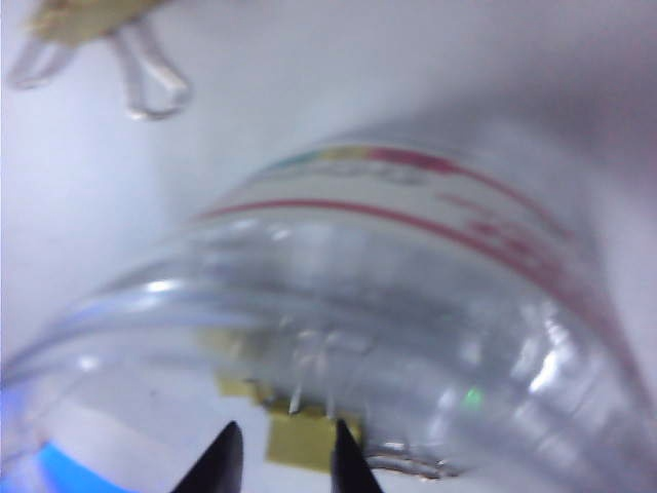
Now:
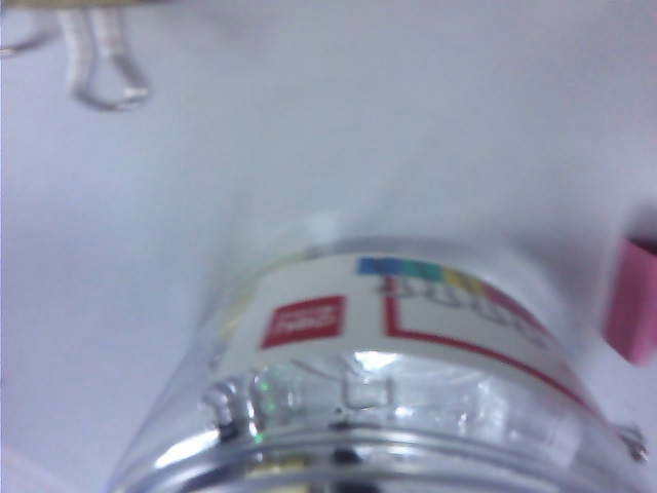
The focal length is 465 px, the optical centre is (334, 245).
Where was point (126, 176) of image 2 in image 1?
[197, 178]
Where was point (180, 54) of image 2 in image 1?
[204, 43]
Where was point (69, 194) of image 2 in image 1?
[158, 210]
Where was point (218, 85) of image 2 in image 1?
[245, 60]
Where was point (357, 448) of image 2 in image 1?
moved
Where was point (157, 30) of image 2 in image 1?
[179, 26]
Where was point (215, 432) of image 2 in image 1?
moved
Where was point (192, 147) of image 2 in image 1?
[242, 132]
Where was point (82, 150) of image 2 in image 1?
[156, 165]
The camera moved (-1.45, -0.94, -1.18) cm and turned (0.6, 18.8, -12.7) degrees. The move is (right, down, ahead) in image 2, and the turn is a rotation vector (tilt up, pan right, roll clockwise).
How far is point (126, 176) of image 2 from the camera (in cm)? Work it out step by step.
Same point in image 1: (197, 178)
Lens distortion: small
Corrected for the turn = (197, 178) rotated by (-0.6, -18.8, 12.7) degrees = (30, 120)
Parallax in x = 30 − 126 = -96 px
Pixels from centre = 30 − 334 = -304 px
Depth = (focal length × move right − pixels from centre × move ahead) / parallax = (465 × (-1.45) − (-304) × (-1.18)) / (-96) = (-674.25 − 358.72) / (-96) = -1032.97 / (-96) = 10.8 cm
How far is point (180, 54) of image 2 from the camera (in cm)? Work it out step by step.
Same point in image 1: (204, 43)
Lens distortion: small
Corrected for the turn = (204, 43) rotated by (-0.6, -18.8, 12.7) degrees = (77, -25)
Parallax in x = 77 − 180 = -103 px
Pixels from centre = 77 − 334 = -257 px
Depth = (focal length × move right − pixels from centre × move ahead) / parallax = (465 × (-1.45) − (-257) × (-1.18)) / (-103) = (-674.25 − 303.26) / (-103) = -977.51 / (-103) = 9.5 cm
